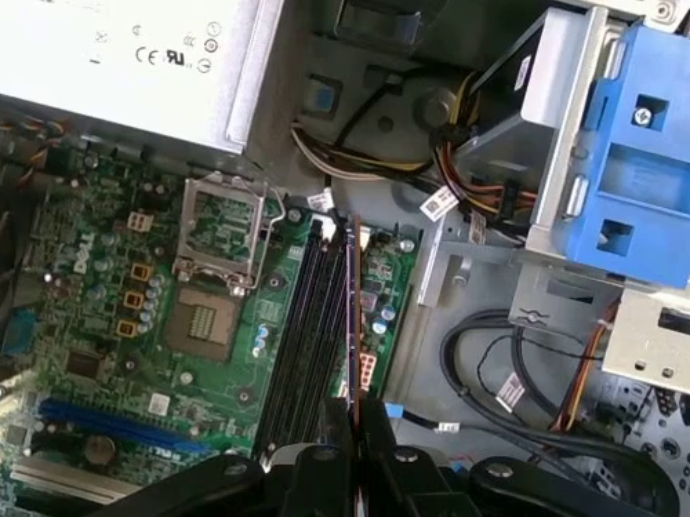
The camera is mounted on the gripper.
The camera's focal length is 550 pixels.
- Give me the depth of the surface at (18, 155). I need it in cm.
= 28.2
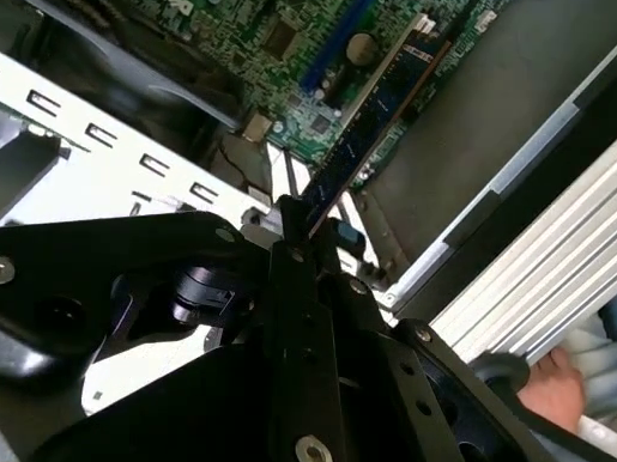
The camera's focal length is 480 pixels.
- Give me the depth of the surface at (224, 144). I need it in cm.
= 25.5
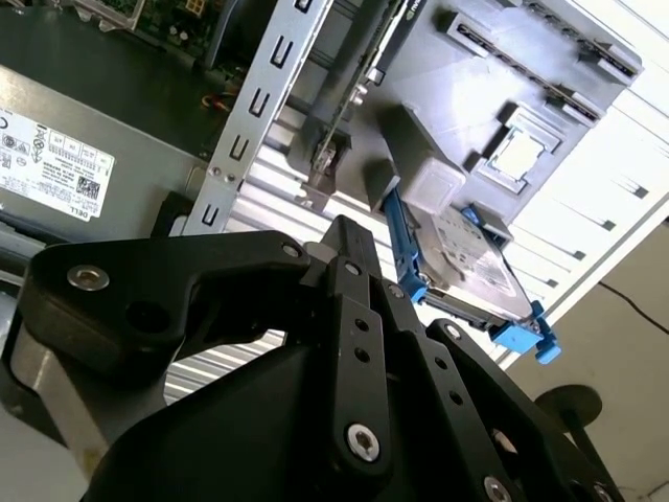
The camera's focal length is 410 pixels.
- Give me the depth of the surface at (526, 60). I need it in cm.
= 31.6
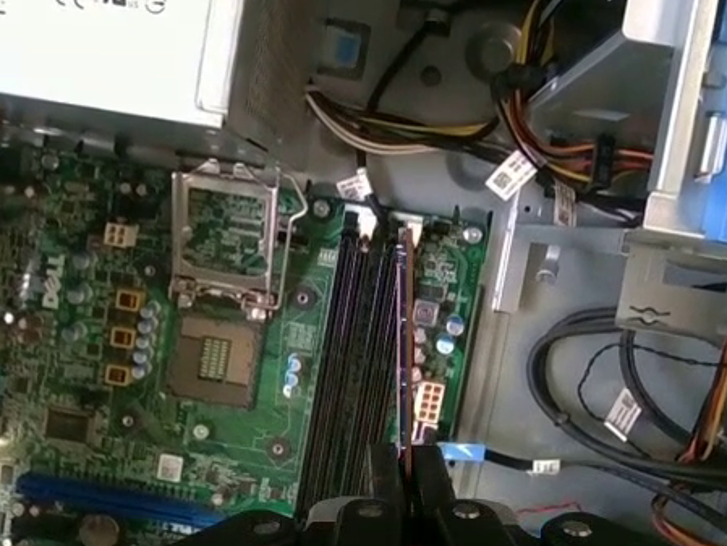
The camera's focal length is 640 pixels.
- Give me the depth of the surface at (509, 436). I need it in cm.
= 32.1
